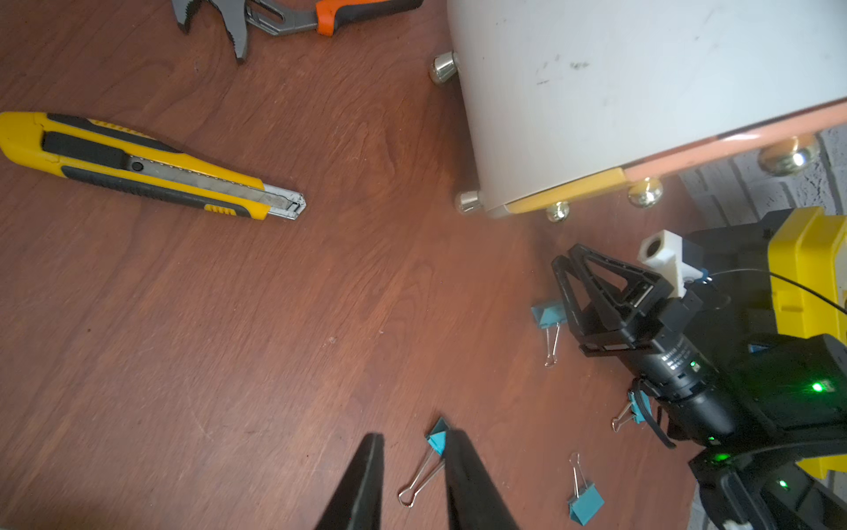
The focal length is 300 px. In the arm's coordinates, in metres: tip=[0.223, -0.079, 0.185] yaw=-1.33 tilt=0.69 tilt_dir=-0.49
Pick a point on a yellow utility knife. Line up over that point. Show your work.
Yellow utility knife: pixel (92, 151)
Where the gripper would land: (315, 340)
Error right in the image ≈ -0.130 m
Error up in the image ≈ 0.119 m
Image right, in the arm's axes = (cos(yaw), sin(yaw)) = (cos(-1.33), sin(-1.33)) = (0.238, -0.971)
Image up, in the arm's axes = (-sin(yaw), cos(yaw)) = (0.971, 0.238)
Move = error right × image right + error up × image up = -0.130 × (0.238, -0.971) + 0.119 × (0.971, 0.238) = (0.085, 0.155) m
Target = tip + move = (0.223, -0.079) + (0.085, 0.155) = (0.308, 0.076) m
Distance to move = √(0.085² + 0.155²) = 0.177 m
Already lined up (within 0.02 m)? 0.177 ≥ 0.02, so no
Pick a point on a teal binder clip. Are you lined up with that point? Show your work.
Teal binder clip: pixel (548, 313)
Where the gripper would land: (315, 340)
Error right in the image ≈ 0.280 m
Error up in the image ≈ 0.007 m
Image right, in the arm's axes = (cos(yaw), sin(yaw)) = (cos(-1.33), sin(-1.33)) = (0.238, -0.971)
Image up, in the arm's axes = (-sin(yaw), cos(yaw)) = (0.971, 0.238)
Move = error right × image right + error up × image up = 0.280 × (0.238, -0.971) + 0.007 × (0.971, 0.238) = (0.073, -0.270) m
Target = tip + move = (0.223, -0.079) + (0.073, -0.270) = (0.296, -0.349) m
Distance to move = √(0.073² + (-0.270)²) = 0.280 m
Lined up (within 0.02 m)? 0.280 ≥ 0.02, so no
